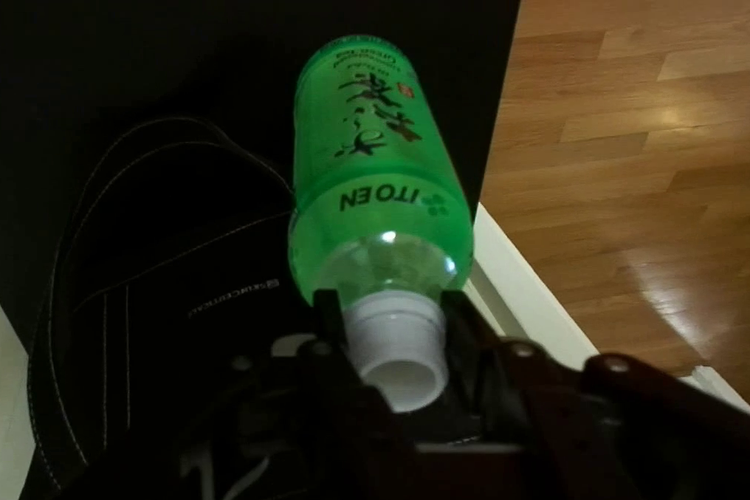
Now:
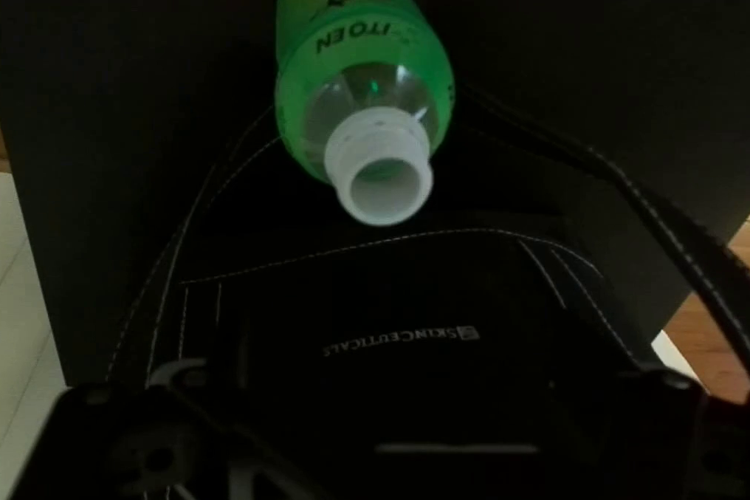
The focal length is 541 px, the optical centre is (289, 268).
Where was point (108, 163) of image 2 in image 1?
[31, 219]
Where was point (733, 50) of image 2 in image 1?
[418, 65]
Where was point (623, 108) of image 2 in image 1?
hidden
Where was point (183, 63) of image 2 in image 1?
[63, 143]
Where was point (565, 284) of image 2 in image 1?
hidden
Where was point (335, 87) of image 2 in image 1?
moved
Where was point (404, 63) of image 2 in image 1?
moved
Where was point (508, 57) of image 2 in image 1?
[278, 96]
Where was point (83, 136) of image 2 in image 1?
[8, 204]
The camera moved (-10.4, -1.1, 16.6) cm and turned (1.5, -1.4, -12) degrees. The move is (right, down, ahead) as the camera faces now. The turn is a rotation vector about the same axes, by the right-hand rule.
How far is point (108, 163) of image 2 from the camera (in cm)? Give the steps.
Same point in image 1: (31, 219)
Lens distortion: small
With the camera's turn undone = (31, 219) rotated by (-1.5, 1.4, 12) degrees = (62, 183)
Disparity in x = 62 - 108 = -46 px
Pixels from centre = 62 - 289 = -227 px
Depth = (focal length * move right - pixels from centre * move ahead) / disparity = (541 * (-10.4) - (-227) * 16.6) / (-46) = (-5626.4 - (-3768.2)) / (-46) = -1858.2 / (-46) = 40.4 cm
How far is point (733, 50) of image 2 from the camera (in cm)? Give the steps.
Same point in image 1: (418, 65)
Lens distortion: small
With the camera's turn undone = (418, 65) rotated by (-1.5, 1.4, 12) degrees = (469, 112)
Disparity in x = 469 - 733 = -264 px
Pixels from centre = 469 - 289 = 180 px
Depth = (focal length * move right - pixels from centre * move ahead) / disparity = (541 * (-10.4) - 180 * 16.6) / (-264) = (-5626.4 - 2988) / (-264) = -8614.4 / (-264) = 32.6 cm
